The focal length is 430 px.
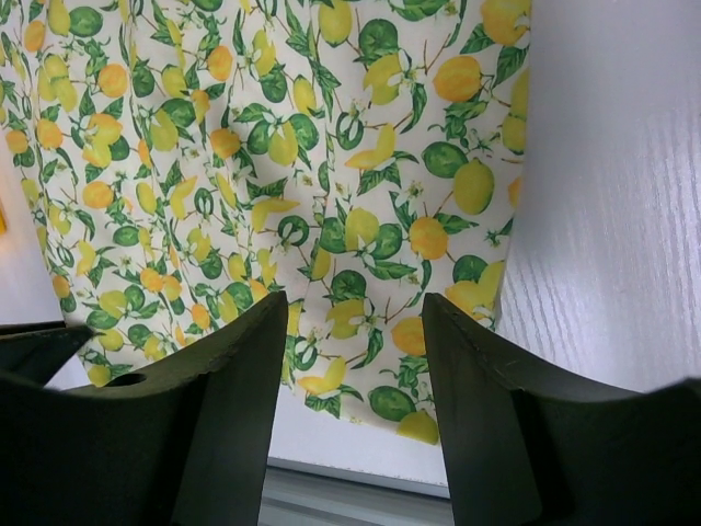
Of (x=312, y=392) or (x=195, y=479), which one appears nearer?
(x=195, y=479)

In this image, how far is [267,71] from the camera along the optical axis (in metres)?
0.278

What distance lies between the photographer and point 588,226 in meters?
0.211

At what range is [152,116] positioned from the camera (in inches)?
13.02

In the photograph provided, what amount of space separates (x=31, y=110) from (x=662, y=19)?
50.7 cm

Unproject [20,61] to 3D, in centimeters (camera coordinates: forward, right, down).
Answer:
(39.7, -32.2, -19.8)

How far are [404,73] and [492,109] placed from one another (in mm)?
54

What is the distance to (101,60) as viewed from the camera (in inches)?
13.45

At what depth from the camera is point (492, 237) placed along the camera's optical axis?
0.767 ft

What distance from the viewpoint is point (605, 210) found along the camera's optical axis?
206mm

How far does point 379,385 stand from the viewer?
0.945 ft

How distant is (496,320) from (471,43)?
150 millimetres

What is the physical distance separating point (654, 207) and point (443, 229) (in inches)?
4.05

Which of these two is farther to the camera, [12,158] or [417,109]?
[12,158]

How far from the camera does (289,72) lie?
0.885 feet

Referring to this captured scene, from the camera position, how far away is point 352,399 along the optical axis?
30.3cm

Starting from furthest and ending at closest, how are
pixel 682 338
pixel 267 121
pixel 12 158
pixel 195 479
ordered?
pixel 12 158, pixel 267 121, pixel 682 338, pixel 195 479

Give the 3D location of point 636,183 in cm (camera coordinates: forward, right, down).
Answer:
(19.7, 13.2, -4.0)

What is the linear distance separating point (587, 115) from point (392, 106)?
102mm

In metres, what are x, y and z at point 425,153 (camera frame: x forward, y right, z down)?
(0.241, 0.039, -0.065)

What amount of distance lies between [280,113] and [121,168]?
17.4 centimetres

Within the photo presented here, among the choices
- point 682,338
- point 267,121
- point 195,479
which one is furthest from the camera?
point 267,121

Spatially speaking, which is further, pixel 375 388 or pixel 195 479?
pixel 375 388
